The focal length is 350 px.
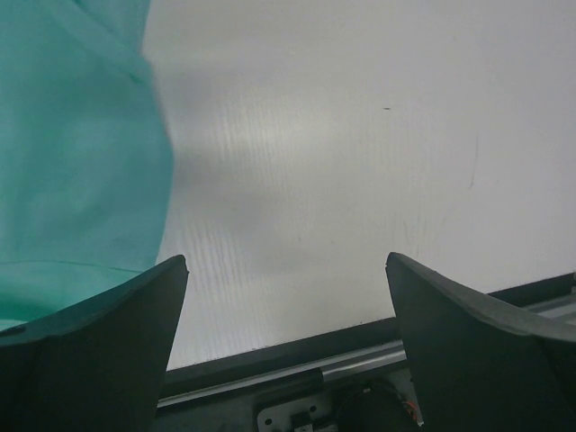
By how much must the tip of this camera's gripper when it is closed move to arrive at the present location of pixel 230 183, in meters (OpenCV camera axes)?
(-0.041, -0.044, 0.103)

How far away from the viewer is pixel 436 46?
267mm

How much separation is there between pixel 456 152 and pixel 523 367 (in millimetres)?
265

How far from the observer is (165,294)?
123 millimetres

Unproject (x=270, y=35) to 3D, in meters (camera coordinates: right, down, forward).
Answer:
(-0.013, -0.125, 0.235)

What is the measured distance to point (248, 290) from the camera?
0.28m

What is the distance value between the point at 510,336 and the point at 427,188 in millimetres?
245

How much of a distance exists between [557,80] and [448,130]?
0.12 meters

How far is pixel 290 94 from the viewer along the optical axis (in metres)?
0.25

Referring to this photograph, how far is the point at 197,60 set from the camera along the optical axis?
0.23m

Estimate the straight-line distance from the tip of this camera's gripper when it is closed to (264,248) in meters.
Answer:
0.12

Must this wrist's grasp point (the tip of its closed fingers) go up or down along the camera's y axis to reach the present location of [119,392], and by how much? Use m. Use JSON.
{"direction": "down", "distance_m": 0.028}

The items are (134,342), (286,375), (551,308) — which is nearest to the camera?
(134,342)

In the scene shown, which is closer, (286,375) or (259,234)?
(259,234)

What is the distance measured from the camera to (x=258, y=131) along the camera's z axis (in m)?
0.25

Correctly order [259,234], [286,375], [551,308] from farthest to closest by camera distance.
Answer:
[551,308] → [286,375] → [259,234]

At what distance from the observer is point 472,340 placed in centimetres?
8.0

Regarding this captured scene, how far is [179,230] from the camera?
0.828 ft

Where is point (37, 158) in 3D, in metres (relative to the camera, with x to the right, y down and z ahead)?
(-0.168, -0.040, 0.228)

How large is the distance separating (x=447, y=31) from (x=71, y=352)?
1.017 feet

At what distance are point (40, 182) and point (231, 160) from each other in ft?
0.42

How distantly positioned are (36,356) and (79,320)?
1.9 centimetres

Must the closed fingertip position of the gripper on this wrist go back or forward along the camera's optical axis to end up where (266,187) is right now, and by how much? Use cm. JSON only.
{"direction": "forward", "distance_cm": 11.0}

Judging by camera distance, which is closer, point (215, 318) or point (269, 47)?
point (269, 47)

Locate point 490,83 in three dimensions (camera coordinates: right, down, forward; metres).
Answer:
(0.168, -0.113, 0.287)

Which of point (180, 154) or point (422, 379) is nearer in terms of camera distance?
point (422, 379)

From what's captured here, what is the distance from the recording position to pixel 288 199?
0.872 ft
